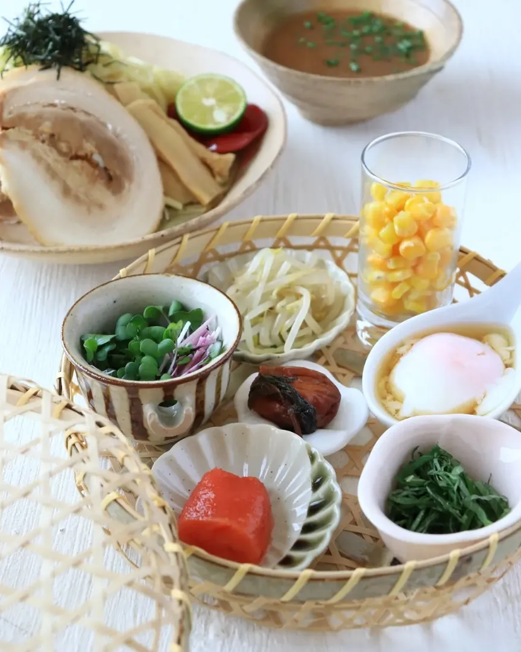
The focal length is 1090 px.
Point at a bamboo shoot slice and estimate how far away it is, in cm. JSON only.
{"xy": [176, 152], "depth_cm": 61.7}
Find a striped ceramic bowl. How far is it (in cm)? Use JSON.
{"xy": [151, 395], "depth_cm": 44.8}
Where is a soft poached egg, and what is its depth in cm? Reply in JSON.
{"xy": [446, 377], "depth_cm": 47.2}
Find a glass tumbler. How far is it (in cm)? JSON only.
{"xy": [409, 227], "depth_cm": 48.9}
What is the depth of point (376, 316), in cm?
52.2
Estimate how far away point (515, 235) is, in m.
0.623
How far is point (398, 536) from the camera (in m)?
0.402
